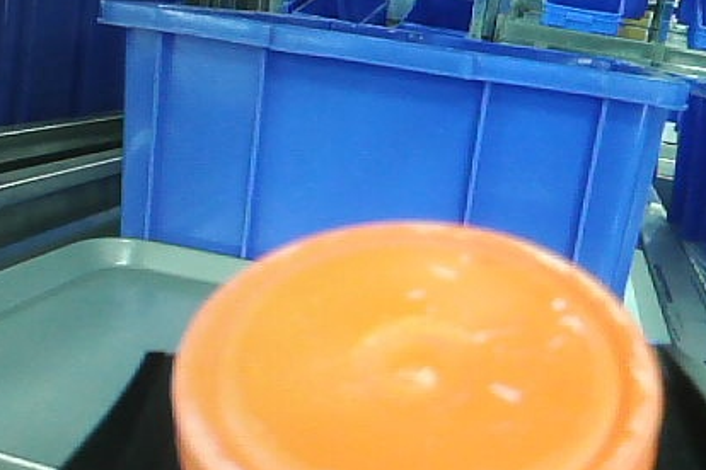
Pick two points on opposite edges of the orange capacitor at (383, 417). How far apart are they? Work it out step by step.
True size ≈ 4.6 cm
Edges: (174, 417), (662, 417)
Apparent size = 662 - 174 = 488 px
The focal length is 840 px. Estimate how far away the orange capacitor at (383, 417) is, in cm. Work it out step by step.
Depth = focal length * true size / apparent size = 840 * 4.6 / 488 = 7.9 cm
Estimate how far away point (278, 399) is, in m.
0.08
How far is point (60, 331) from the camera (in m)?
0.44
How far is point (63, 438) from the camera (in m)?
0.35
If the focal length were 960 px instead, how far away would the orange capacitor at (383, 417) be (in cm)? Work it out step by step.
Depth = focal length * true size / apparent size = 960 * 4.6 / 488 = 9.0 cm
